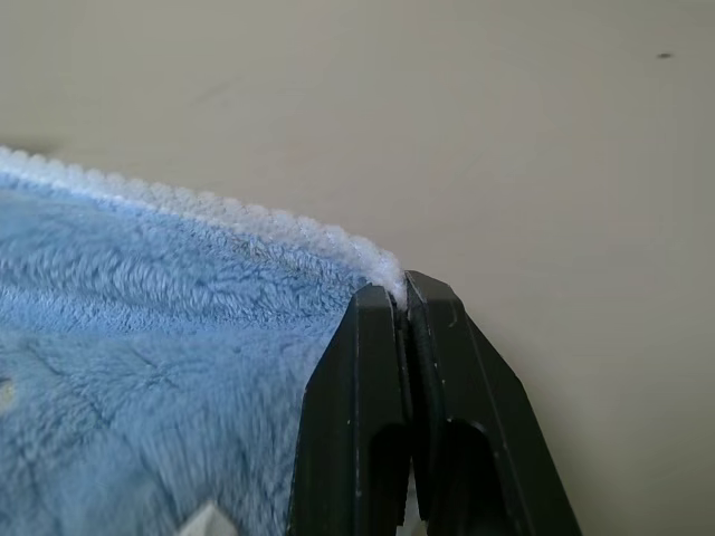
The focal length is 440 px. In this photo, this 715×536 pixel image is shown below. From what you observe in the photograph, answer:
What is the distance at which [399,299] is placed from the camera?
3.31 inches

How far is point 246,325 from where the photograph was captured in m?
0.097

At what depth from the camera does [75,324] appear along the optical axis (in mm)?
97

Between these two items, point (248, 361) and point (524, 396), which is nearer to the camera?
point (524, 396)

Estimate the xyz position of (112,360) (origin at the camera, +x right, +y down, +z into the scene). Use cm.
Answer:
(-4.9, 1.9, 9.0)

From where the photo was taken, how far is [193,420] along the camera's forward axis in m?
0.080

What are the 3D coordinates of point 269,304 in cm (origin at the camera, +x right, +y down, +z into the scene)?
(-1.8, 0.8, 9.8)

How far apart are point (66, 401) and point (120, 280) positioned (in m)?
0.028

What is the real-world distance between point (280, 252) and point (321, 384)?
43 mm

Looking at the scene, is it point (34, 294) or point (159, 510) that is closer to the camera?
point (159, 510)

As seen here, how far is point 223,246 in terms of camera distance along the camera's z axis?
0.342 ft

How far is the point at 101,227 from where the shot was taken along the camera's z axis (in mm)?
107

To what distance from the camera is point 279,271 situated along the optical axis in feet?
0.331

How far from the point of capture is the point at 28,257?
0.341 feet

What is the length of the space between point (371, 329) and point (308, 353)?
0.023m

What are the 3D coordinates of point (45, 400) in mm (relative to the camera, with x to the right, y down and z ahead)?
(-58, 25, 83)

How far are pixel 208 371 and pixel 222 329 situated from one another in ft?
0.037

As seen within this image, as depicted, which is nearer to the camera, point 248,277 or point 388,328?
point 388,328

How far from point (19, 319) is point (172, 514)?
6.1 centimetres

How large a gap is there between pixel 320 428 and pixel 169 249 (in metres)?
0.064

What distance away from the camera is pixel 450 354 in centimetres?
6.6
